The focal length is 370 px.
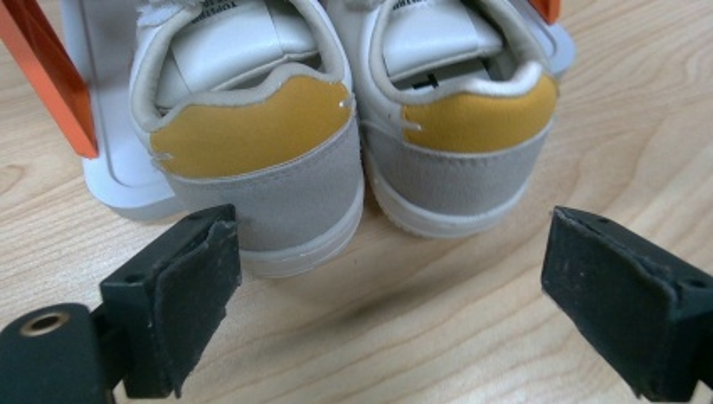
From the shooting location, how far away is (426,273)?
15.0cm

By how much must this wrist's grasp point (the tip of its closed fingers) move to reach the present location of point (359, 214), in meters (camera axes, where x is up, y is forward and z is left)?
(0.003, 0.013, 0.009)

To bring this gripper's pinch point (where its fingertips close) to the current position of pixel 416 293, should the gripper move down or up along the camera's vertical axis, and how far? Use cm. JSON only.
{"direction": "down", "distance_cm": 2.9}

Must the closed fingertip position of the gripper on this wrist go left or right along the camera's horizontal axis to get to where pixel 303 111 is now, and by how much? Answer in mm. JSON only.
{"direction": "left", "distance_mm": 23}

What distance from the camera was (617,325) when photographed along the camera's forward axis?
0.233 feet

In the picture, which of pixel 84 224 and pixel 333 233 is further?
pixel 84 224

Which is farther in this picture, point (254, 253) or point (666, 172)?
point (666, 172)

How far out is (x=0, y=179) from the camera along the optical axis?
157mm

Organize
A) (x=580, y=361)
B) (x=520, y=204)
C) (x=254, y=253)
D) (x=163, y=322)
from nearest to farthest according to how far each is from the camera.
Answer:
(x=163, y=322) < (x=254, y=253) < (x=580, y=361) < (x=520, y=204)

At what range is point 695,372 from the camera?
0.06 m

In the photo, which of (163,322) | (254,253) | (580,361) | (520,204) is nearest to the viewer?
(163,322)

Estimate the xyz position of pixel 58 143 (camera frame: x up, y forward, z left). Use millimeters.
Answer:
(27, 166, 137)

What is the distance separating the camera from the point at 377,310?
143mm

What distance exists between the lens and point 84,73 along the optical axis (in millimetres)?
173

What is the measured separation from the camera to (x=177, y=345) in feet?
0.22

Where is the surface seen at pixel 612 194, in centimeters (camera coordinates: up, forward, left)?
(0.4, 16.9, -12.0)

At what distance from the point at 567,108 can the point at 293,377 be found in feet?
0.60

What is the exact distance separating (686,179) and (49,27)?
294 millimetres

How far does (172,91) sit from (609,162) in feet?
0.63

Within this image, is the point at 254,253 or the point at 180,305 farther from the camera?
the point at 254,253

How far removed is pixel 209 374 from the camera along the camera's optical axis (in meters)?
0.13

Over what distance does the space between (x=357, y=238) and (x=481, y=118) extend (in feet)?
0.26

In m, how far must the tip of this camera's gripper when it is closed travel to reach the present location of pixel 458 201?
0.02

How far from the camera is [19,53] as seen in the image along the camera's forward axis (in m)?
0.13

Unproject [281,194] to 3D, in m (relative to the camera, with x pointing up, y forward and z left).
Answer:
(0.002, 0.105, 0.022)

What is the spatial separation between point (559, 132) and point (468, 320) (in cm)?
10.8

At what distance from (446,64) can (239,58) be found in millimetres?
65
